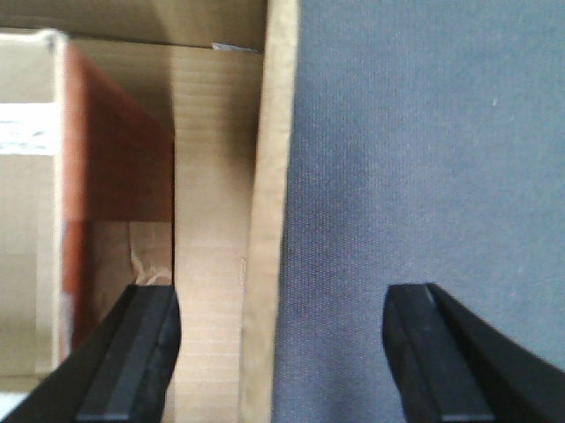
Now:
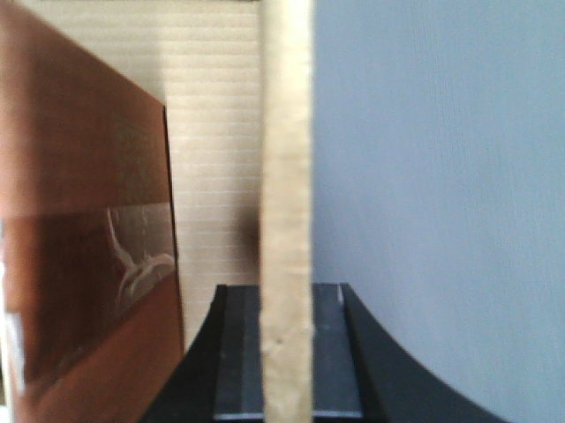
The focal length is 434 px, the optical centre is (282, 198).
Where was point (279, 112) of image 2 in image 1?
moved
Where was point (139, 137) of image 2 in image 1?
moved
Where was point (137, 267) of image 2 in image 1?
moved
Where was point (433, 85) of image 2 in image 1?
out of view
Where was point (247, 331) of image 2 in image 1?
on the gripper
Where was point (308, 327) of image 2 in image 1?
moved
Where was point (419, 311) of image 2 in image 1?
[381, 226]
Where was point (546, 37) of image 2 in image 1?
out of view
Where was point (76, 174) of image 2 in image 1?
moved
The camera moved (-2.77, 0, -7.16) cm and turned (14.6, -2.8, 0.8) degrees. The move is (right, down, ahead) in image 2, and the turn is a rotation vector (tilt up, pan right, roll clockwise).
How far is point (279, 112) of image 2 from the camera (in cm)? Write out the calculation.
Same point in image 1: it moved, so can't triangulate
Estimated depth ≈ 6.3 cm
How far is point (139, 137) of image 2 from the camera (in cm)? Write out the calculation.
Same point in image 1: it moved, so can't triangulate
Estimated depth ≈ 17.9 cm
